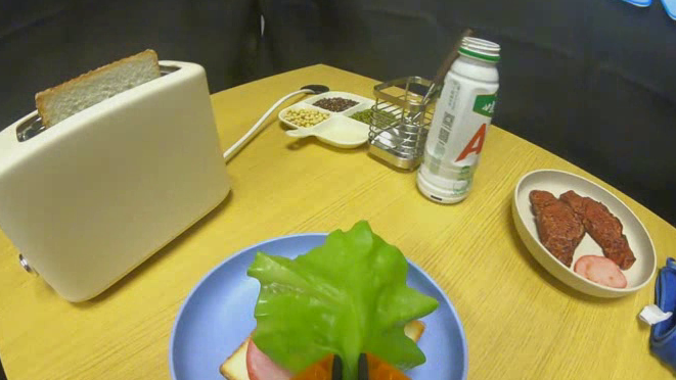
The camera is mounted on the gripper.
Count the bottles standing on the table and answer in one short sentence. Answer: There is one bottle on the table.
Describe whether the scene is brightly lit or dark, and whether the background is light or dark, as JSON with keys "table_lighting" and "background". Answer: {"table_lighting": "bright", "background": "dark"}
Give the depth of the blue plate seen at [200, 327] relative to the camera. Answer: 7.9 in.
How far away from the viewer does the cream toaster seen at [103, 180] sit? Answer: 7.9 in.
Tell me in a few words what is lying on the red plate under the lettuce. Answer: The plate is blue; bread and a pink slice.
